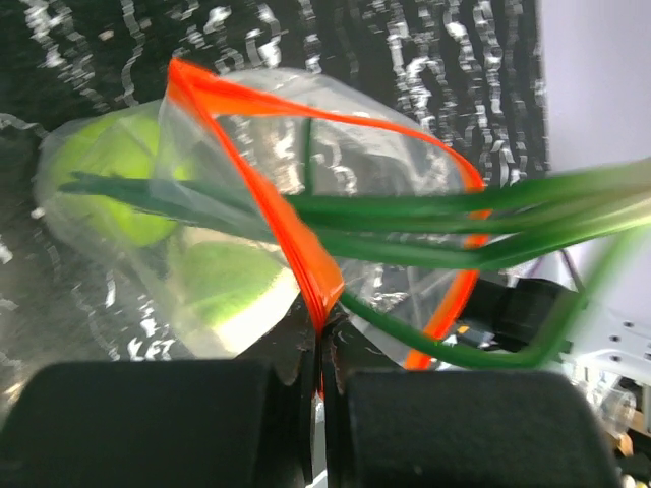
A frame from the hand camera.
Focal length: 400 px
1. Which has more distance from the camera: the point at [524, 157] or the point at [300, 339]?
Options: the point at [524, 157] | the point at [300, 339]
the point at [524, 157]
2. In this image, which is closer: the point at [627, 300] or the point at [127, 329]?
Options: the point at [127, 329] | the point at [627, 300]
the point at [127, 329]
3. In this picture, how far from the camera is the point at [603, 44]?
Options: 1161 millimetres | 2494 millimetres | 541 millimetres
541 millimetres
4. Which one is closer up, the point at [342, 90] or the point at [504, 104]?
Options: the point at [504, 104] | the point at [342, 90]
the point at [342, 90]
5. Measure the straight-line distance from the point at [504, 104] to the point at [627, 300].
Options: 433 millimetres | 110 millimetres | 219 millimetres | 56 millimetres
433 millimetres
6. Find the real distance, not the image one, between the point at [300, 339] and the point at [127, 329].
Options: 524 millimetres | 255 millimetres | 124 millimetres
255 millimetres
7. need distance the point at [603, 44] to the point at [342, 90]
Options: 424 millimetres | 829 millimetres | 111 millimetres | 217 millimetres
424 millimetres
